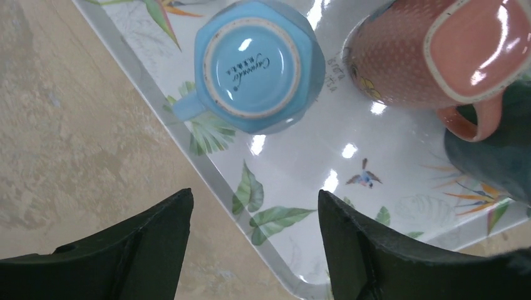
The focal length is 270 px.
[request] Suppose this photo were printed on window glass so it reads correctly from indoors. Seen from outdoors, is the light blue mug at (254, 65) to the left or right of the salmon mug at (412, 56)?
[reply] right
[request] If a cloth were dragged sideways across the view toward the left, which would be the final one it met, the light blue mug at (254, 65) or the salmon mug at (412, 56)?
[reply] the light blue mug
